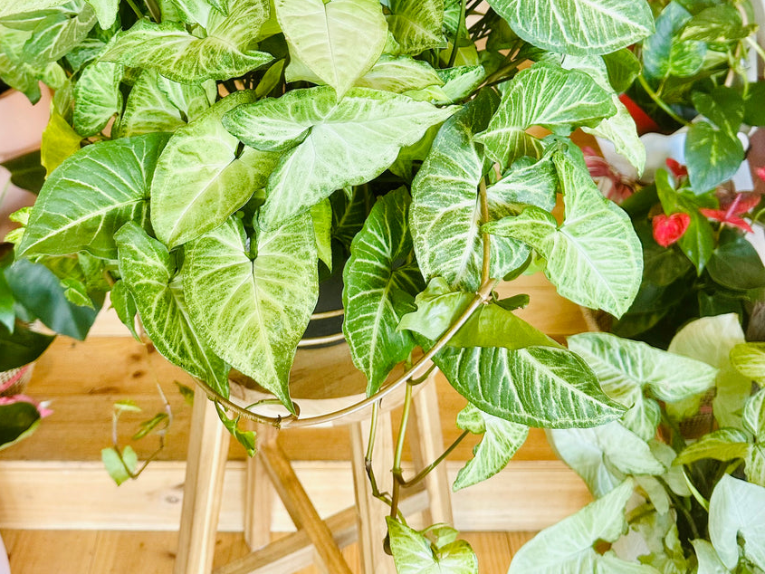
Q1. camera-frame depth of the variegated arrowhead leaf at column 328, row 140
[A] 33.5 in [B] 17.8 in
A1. [A]

